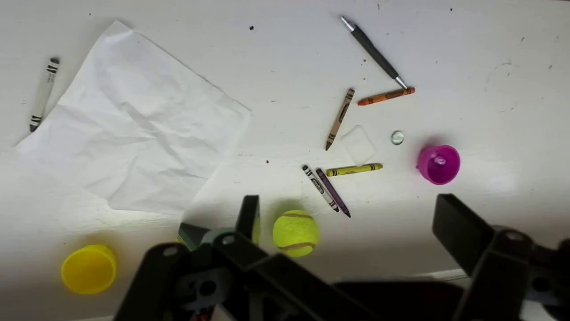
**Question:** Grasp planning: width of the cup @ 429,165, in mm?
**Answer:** 63 millimeters

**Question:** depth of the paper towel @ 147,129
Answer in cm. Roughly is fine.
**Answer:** 41 centimeters

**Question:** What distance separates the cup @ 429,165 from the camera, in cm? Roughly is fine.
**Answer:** 51 centimeters

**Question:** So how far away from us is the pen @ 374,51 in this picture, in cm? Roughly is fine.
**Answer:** 45 centimeters

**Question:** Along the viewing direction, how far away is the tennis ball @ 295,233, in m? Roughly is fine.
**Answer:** 0.42 meters

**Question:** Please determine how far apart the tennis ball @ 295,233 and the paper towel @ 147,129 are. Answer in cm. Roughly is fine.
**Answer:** 23 centimeters

